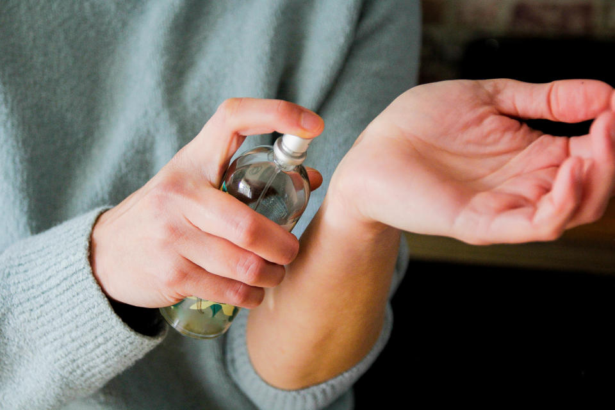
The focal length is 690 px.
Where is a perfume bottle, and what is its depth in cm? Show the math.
Pixel: (266, 197)
Endpoints: (189, 336), (295, 136)
Size in pixels = sqrt((295 - 189)^2 + (336 - 136)^2) = 226 px
Physical size ≈ 13.2 cm
Depth = focal length * physical size / size in pixels = 690 * 13.2 / 226 = 40.3 cm
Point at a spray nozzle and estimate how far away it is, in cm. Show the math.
Pixel: (291, 149)
Endpoints: (273, 151), (307, 147)
Size in pixels = sqrt((307 - 273)^2 + (151 - 147)^2) = 34 px
Physical size ≈ 1.8 cm
Depth = focal length * physical size / size in pixels = 690 * 1.8 / 34 = 36.5 cm
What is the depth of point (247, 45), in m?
0.502
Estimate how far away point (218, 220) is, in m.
0.374
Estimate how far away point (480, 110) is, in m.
0.365
